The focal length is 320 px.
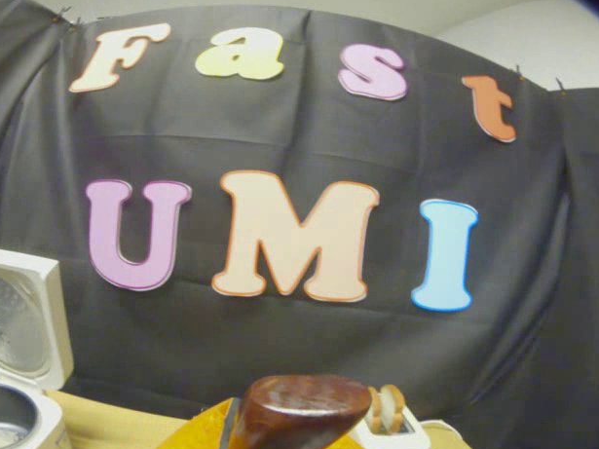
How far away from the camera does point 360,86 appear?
0.775 metres

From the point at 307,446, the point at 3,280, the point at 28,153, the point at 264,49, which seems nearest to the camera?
the point at 307,446

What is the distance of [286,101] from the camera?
2.390ft

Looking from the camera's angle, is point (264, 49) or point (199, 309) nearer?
point (199, 309)

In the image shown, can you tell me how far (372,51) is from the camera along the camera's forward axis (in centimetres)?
80.0

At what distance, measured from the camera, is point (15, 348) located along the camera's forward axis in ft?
0.885

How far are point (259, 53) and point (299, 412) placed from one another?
901 mm

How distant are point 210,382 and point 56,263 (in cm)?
53.8

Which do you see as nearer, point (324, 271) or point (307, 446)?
point (307, 446)

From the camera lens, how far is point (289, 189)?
708mm

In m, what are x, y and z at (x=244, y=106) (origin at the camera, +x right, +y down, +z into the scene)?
(-0.123, -0.336, 0.715)

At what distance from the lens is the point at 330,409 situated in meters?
0.061

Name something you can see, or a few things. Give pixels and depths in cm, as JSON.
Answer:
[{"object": "wooden spoon", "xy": [291, 424], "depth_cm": 5.7}]

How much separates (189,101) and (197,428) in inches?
30.66

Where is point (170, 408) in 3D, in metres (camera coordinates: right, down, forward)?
(-0.326, 0.534, 0.621)

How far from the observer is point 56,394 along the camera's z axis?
0.457 metres

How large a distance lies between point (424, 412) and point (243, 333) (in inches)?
21.78

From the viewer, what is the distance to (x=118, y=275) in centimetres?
63.7
